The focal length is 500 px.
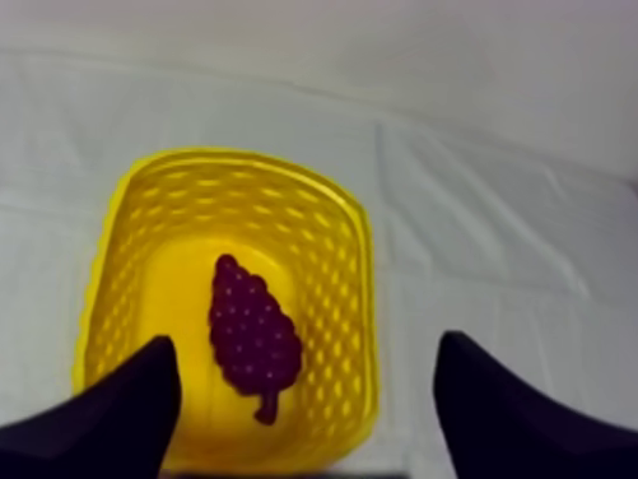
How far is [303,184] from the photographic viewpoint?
14.08 inches

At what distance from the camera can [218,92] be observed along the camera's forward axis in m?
0.504

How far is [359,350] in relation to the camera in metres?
0.307

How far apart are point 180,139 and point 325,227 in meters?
0.192

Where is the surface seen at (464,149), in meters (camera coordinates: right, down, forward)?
(0.173, -0.107, 0.567)

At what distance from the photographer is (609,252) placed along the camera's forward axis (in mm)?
553

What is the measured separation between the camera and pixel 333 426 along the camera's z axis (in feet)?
0.984

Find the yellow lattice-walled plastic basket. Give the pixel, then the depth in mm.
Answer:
(127, 255), 322 mm

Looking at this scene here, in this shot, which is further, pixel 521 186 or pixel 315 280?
pixel 521 186

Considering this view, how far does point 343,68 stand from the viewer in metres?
0.506

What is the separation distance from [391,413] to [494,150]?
1.179ft

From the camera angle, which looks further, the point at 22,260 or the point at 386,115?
the point at 386,115

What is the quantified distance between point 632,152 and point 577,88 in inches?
6.76

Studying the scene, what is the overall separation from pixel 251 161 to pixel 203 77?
0.208 metres

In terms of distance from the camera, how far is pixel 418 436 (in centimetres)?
37.6

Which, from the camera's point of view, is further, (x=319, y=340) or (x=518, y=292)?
(x=518, y=292)

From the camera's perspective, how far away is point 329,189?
355 mm

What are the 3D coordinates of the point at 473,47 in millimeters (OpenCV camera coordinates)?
(160, -200, 472)
